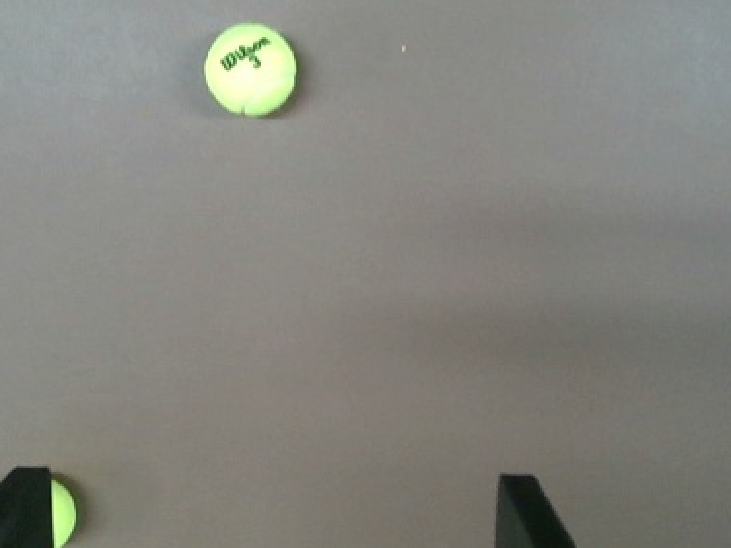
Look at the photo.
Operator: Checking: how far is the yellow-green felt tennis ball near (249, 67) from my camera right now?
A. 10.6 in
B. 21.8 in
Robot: B
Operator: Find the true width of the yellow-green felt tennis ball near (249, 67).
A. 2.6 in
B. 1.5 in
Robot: A
